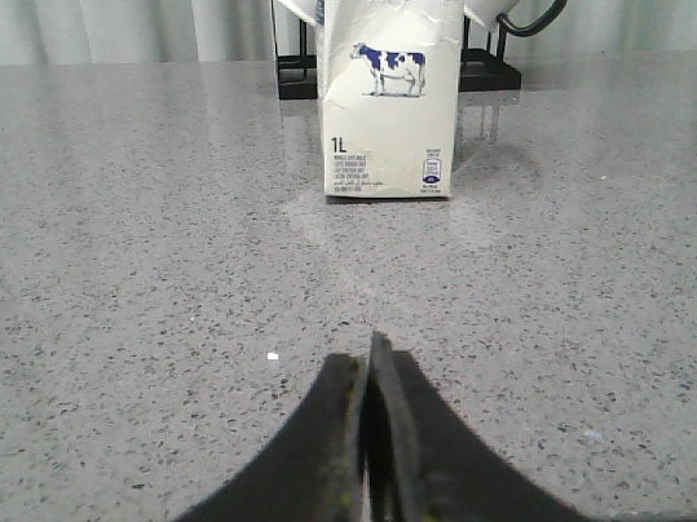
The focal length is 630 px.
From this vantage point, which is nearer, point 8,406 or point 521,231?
point 8,406

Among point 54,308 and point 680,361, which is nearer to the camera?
point 680,361

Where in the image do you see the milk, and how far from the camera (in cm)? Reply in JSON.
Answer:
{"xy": [387, 96], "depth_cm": 33.0}

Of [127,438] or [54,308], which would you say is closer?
[127,438]

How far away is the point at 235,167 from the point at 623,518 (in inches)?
12.43

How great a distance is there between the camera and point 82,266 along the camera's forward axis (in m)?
0.304

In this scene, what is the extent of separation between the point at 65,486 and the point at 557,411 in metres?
0.153

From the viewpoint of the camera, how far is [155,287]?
11.24 inches

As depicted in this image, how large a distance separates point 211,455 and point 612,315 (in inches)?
6.47

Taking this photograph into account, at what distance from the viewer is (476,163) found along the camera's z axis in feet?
1.366

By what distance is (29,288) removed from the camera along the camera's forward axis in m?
0.287

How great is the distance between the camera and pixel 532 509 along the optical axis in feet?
0.221

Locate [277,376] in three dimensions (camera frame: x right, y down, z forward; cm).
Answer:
(-2.5, 4.1, 22.8)

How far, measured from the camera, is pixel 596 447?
195mm

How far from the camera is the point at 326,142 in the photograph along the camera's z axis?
34.3 centimetres

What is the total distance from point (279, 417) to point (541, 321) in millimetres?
113

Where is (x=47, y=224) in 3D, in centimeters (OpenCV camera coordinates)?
(-16.2, -2.0, 34.7)

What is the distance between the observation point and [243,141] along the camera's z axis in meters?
0.468
